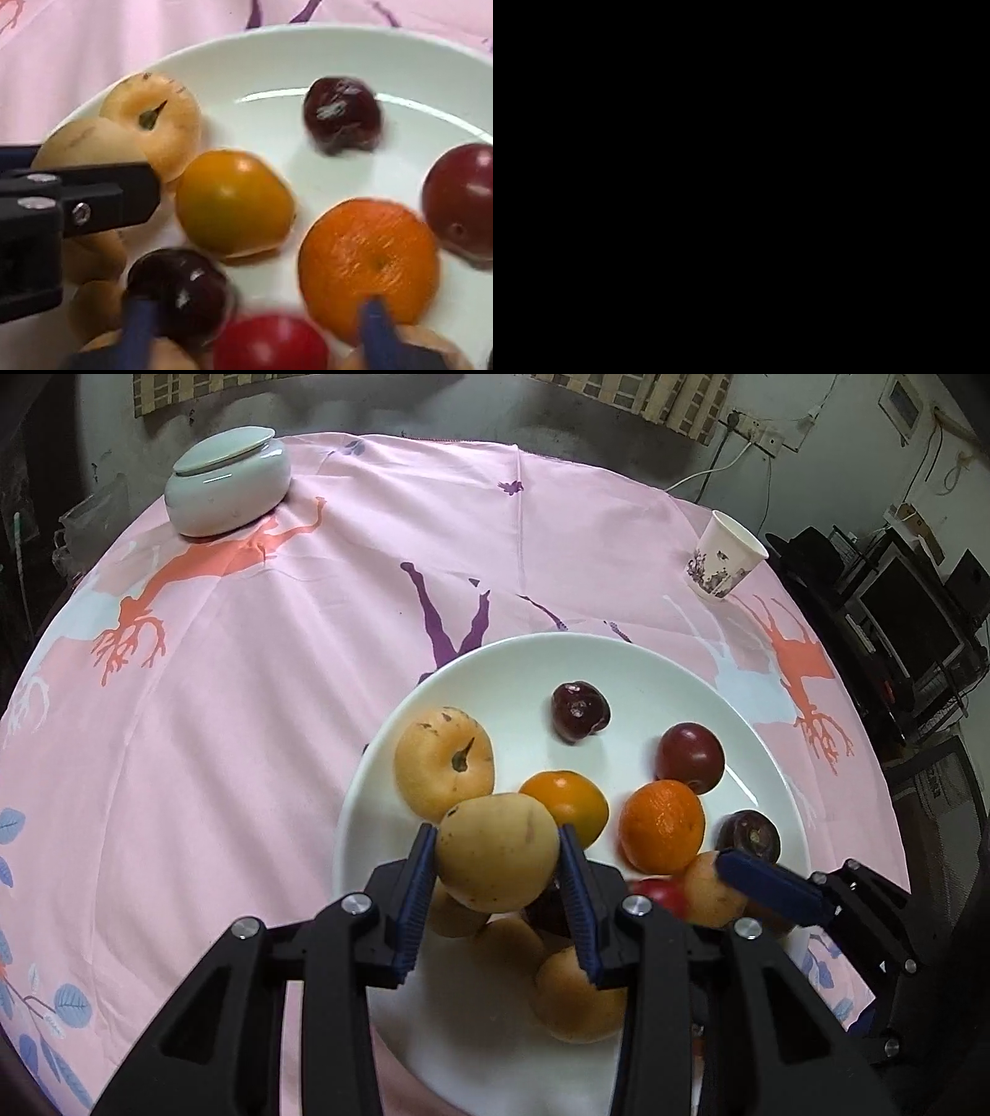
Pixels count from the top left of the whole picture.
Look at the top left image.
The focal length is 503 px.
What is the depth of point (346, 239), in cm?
14.5
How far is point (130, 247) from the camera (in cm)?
19.4
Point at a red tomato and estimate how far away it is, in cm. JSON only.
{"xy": [272, 356], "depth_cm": 13.1}
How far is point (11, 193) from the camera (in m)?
0.091
